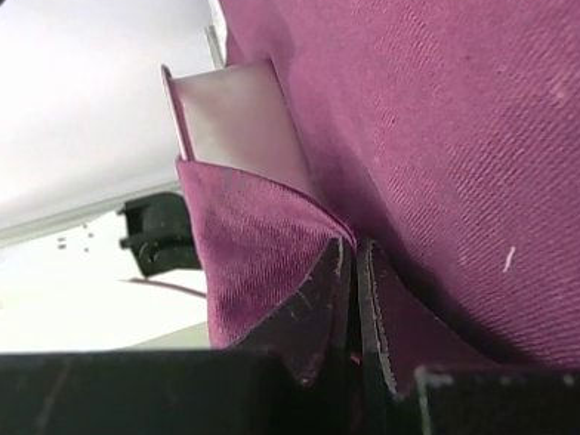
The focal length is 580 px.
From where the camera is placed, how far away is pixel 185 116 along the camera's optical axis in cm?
21.2

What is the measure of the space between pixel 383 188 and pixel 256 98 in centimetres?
9.4

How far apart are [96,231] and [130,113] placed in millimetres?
298

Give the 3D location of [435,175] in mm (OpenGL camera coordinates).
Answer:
(28, 8, -110)

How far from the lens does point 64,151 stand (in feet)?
2.966

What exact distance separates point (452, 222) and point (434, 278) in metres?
0.020

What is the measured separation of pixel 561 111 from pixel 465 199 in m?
0.033

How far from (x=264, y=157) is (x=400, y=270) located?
0.076 metres

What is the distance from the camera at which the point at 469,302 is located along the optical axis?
0.363 feet

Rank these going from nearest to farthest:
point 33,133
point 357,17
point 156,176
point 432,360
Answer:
1. point 432,360
2. point 357,17
3. point 33,133
4. point 156,176

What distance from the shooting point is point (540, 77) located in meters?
0.072

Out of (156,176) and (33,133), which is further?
(156,176)

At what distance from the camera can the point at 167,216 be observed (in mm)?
646

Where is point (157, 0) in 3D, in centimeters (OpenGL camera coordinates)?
(-16.8, 27.6, -74.6)

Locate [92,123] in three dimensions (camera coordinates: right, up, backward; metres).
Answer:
(-0.287, 0.139, -0.882)

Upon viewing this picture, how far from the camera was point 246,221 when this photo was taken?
170mm

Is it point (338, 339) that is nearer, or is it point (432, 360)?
point (432, 360)

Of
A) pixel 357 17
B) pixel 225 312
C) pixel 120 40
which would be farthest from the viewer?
pixel 120 40

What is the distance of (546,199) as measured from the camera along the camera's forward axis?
78 mm

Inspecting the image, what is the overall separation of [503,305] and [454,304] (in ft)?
0.064

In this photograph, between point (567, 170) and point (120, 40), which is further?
point (120, 40)

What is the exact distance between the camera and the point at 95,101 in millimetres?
852

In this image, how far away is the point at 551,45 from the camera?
0.225 ft
